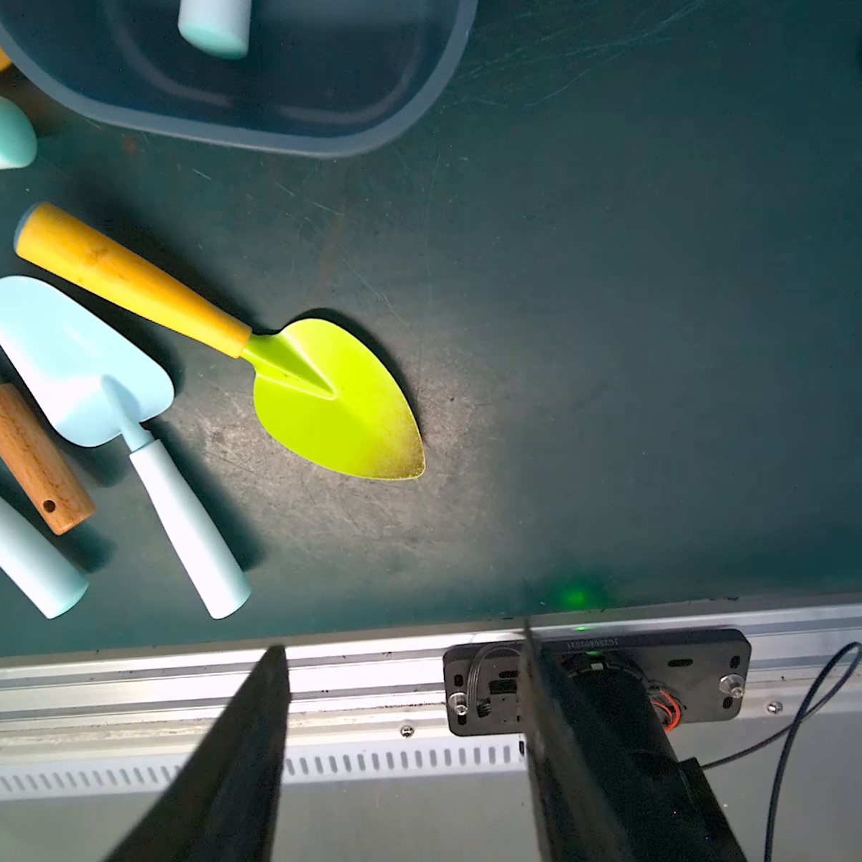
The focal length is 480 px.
<question>Would the orange-handled green shovel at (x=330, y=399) have a smaller row number than the wooden handle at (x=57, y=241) in an image array where row 0 is the top?</question>
<answer>no</answer>
<question>Someone faces the lens and wants the orange-handled green shovel. Starting from the wooden handle, which way should they reach, their left or right?</question>
<answer>left</answer>
<question>Explaining to a person looking back at the camera: is the wooden handle on their right or left relative to the orange-handled green shovel?</question>
<answer>right</answer>
<question>Which is safer from a crop that removes the top part of the photo, the orange-handled green shovel or the wooden handle?</question>
<answer>the orange-handled green shovel</answer>
